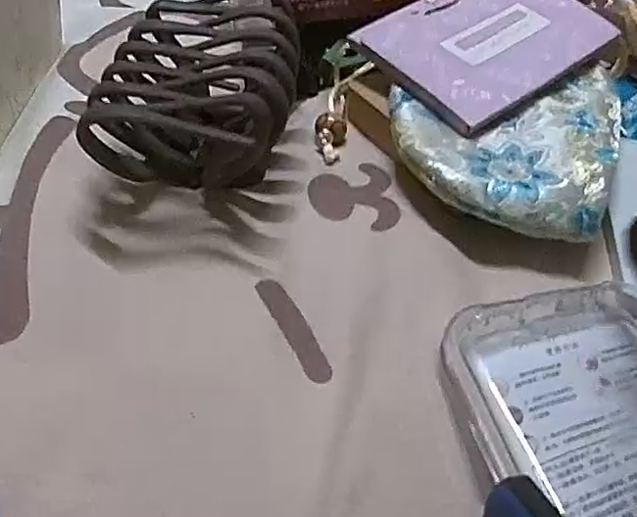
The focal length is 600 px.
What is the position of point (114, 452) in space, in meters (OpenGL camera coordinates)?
(-0.046, -0.044, -0.126)

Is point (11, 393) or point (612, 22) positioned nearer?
point (11, 393)

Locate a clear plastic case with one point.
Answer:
(592, 416)

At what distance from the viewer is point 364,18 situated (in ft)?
0.812

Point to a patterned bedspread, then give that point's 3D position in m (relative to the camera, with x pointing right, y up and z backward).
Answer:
(190,387), at (-0.031, -0.031, -0.140)

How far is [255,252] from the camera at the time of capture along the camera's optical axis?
0.176 metres

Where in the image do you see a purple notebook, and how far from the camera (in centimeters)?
(489, 46), 21.2 centimeters

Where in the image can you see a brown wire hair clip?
[195, 98]

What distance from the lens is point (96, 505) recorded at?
0.380 ft

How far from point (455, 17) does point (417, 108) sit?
0.053 metres

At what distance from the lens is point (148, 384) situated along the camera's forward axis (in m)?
0.140

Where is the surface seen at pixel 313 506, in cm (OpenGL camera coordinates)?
(0.0, -5.2, -12.0)

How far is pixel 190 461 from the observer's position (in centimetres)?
12.6

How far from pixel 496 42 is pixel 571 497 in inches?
6.41

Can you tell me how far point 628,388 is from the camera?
0.146 m

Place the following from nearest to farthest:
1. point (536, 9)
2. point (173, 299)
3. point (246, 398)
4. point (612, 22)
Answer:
point (246, 398) < point (173, 299) < point (536, 9) < point (612, 22)

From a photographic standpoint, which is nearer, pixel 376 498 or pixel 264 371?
pixel 376 498

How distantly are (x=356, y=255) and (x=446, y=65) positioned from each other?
84 millimetres

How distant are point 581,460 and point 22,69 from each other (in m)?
0.253

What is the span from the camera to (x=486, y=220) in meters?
0.188

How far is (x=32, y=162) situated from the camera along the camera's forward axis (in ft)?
0.640
